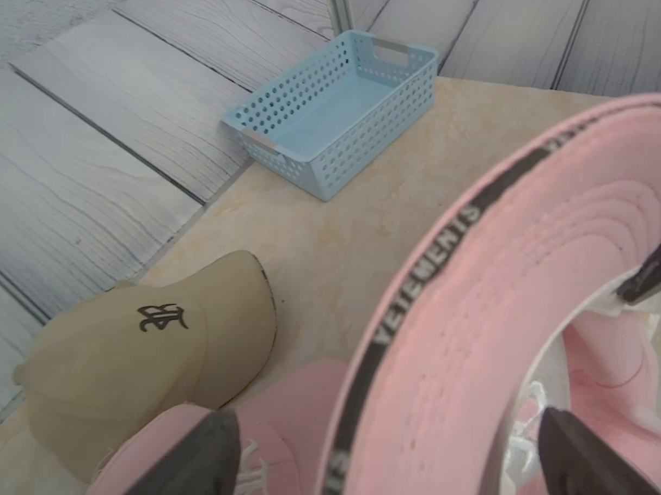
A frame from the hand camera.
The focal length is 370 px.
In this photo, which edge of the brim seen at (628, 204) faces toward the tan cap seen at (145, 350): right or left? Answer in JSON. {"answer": "left"}
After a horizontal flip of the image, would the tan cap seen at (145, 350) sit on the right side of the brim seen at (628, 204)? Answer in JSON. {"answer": "yes"}
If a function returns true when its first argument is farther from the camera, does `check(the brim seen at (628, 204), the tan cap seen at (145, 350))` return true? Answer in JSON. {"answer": "no"}
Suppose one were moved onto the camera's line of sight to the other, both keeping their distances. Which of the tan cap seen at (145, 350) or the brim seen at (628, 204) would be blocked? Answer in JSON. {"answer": "the tan cap"}
